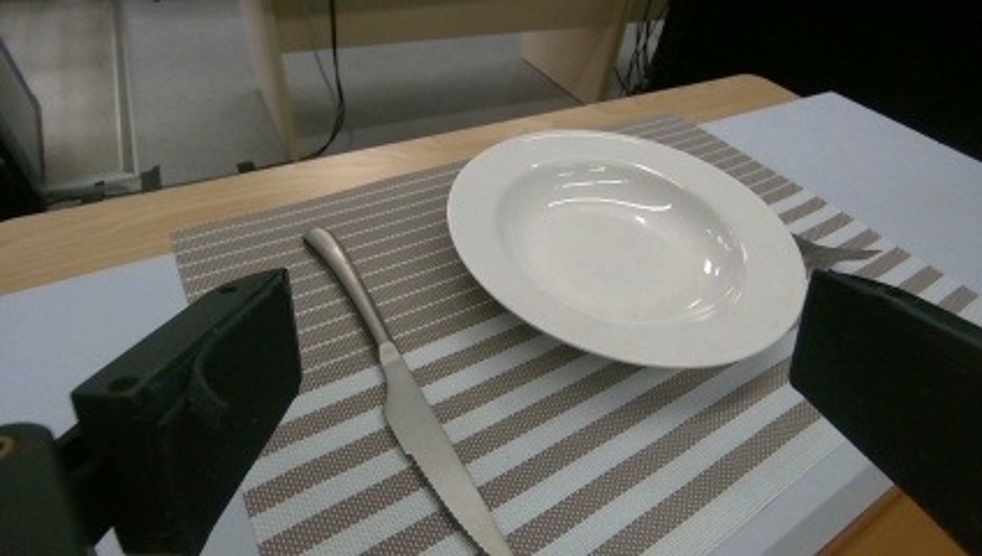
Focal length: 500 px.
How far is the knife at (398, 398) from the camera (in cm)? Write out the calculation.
Real size ~ 1.9 cm
Edges: (385, 406), (419, 387)
Size in pixels = sqrt((419 - 385)**2 + (406 - 387)**2) = 39 px
Distance from the camera = focal length * real size / size in pixels = 500 * 1.9 / 39 = 24.4 cm
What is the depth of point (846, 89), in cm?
109.9
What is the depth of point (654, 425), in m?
0.25
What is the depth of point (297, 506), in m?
0.20
